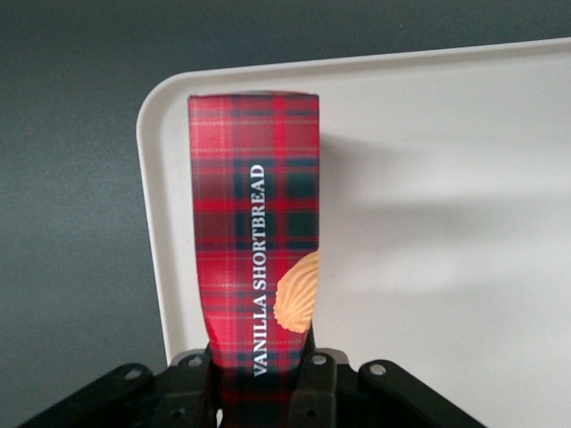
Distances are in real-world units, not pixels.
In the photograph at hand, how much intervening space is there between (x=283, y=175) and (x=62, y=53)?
185 millimetres

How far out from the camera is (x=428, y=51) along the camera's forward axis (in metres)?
0.202

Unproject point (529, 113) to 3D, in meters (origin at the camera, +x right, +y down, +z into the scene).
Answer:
(0.147, -0.064, 0.210)

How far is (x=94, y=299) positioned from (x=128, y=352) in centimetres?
4.1

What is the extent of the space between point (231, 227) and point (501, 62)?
0.200 meters

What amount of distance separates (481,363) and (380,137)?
16.1 cm

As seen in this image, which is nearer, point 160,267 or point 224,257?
point 224,257

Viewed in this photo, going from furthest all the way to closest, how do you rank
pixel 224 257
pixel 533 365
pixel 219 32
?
pixel 533 365 > pixel 219 32 > pixel 224 257

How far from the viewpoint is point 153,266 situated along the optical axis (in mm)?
217

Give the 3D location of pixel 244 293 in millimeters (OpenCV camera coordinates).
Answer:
(-14, 25, 113)

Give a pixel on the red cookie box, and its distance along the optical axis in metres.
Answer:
(257, 241), 0.111 metres

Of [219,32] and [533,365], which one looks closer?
[219,32]

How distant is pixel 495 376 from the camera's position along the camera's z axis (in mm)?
225

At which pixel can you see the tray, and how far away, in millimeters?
(446, 179), 213 millimeters

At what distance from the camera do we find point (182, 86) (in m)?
0.203

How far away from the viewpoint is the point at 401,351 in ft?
0.731

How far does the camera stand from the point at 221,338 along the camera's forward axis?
0.377ft

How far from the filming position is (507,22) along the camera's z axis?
205mm

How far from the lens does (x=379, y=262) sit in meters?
0.217
